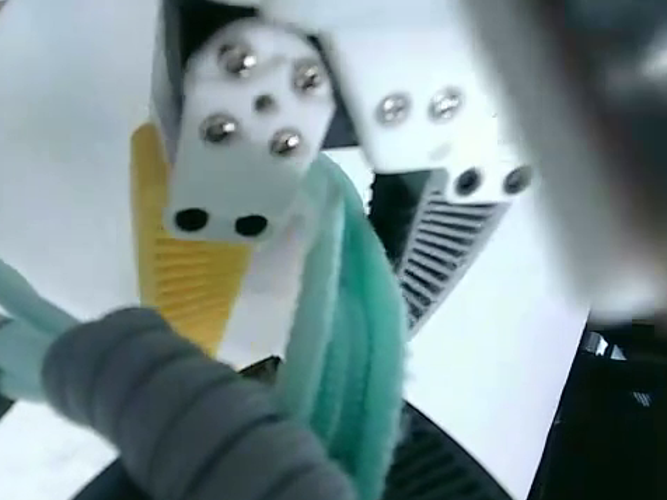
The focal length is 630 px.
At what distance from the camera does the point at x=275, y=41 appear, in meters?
That's 0.094m.

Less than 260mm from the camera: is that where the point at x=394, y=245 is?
yes

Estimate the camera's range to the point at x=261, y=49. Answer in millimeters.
Somewhere near 94mm.

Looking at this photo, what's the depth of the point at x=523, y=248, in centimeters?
The depth is 50.1cm.

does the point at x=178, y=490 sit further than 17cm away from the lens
no

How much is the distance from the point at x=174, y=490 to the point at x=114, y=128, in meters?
Roughly 0.216m.

